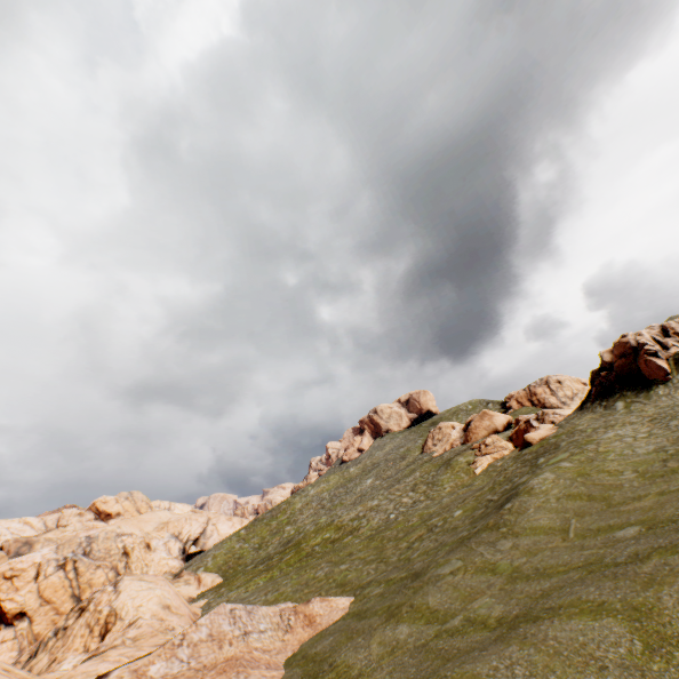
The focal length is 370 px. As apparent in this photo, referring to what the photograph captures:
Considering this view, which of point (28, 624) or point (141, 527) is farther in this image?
point (141, 527)

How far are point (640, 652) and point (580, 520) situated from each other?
10.2 meters

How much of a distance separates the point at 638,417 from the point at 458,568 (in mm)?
20877

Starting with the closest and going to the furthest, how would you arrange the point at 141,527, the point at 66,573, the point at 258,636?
the point at 258,636 → the point at 66,573 → the point at 141,527

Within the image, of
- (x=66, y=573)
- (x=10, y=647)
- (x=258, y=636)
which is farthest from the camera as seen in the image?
(x=66, y=573)

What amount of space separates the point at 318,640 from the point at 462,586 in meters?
6.40

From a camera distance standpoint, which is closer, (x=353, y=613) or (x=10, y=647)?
(x=353, y=613)

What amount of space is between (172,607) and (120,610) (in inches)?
154

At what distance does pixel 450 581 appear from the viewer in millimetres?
13016

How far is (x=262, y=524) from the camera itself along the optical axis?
253ft

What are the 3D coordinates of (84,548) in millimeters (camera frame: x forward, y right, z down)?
(63920, -44152, 36460)

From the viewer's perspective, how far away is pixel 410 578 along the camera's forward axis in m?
16.6

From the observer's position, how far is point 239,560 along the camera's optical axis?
64165 millimetres

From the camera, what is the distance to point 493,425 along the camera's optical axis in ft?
217

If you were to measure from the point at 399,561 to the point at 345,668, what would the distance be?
1432 cm

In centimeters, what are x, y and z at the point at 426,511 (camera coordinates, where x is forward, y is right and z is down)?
(3669, 897, 1765)

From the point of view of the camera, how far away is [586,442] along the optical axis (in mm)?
24020

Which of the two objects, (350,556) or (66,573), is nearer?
(350,556)

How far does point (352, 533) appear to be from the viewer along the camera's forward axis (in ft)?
147

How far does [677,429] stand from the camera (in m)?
20.6

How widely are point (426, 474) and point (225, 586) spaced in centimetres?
3201

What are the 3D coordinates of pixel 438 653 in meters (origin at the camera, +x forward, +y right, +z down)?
(8.67, 2.41, 7.63)

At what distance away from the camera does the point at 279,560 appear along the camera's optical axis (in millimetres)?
46380
